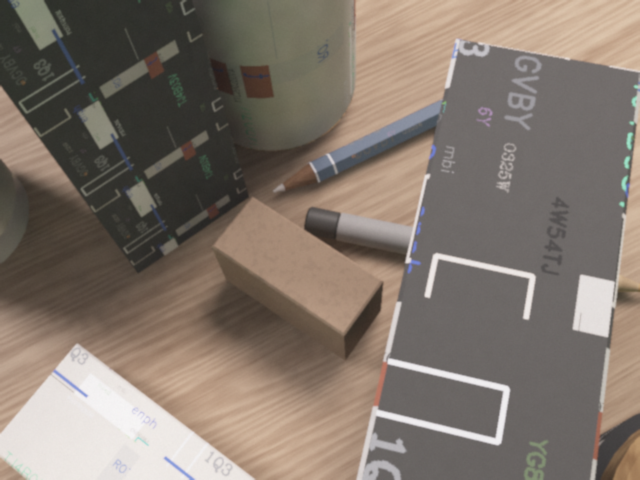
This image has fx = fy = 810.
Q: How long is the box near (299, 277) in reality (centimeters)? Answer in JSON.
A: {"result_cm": 6.7}
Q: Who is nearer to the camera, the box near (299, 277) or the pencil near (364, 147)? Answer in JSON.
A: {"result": "box"}
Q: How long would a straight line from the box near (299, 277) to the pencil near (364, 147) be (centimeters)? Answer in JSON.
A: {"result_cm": 7.8}
